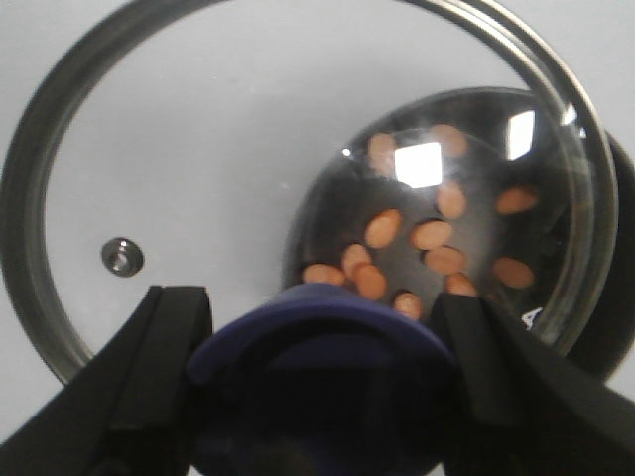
the point at (255, 223) distance from lens - 304 millimetres
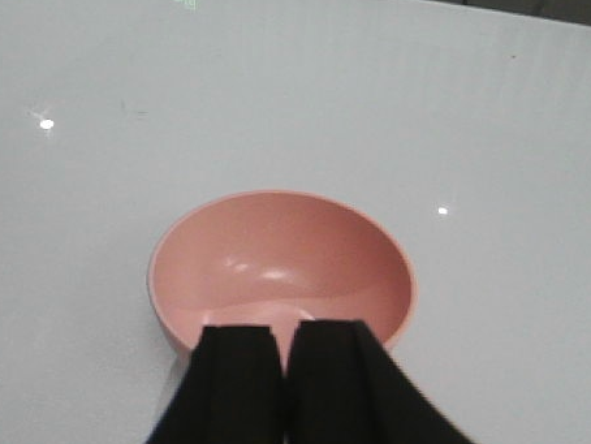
the point at (449, 228) distance from lens - 469 millimetres
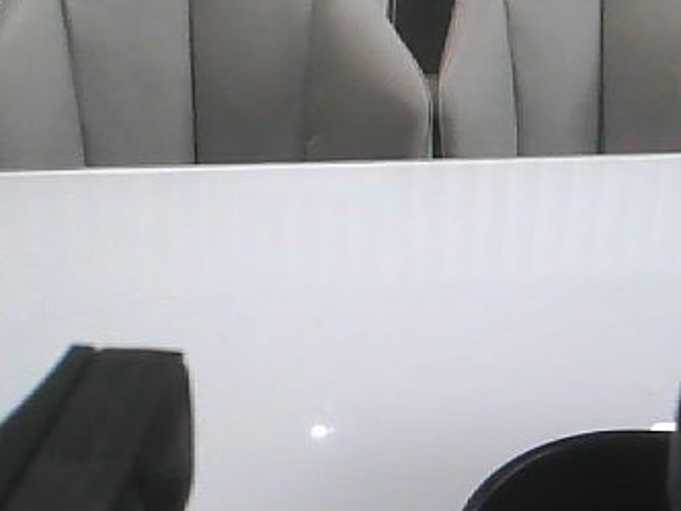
the point at (208, 429) distance from lens - 556 millimetres
